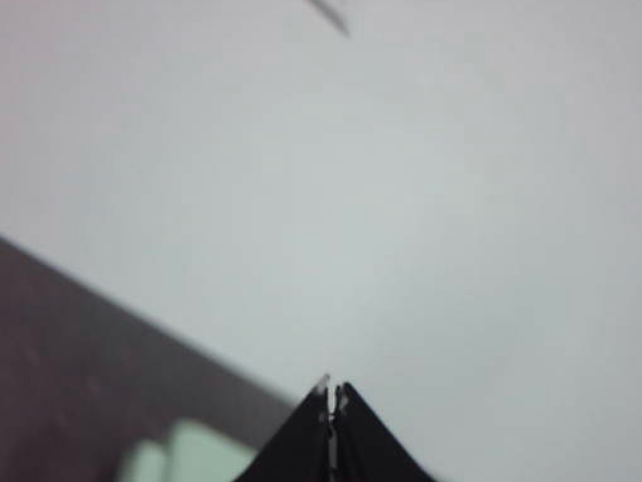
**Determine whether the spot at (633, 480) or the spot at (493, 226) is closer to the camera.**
the spot at (493, 226)

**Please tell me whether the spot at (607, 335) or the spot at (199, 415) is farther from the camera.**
the spot at (607, 335)

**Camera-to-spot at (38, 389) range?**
20.6 inches

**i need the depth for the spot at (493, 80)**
29.5 inches

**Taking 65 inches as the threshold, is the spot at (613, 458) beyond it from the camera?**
no

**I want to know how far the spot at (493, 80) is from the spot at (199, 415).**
21.9 inches

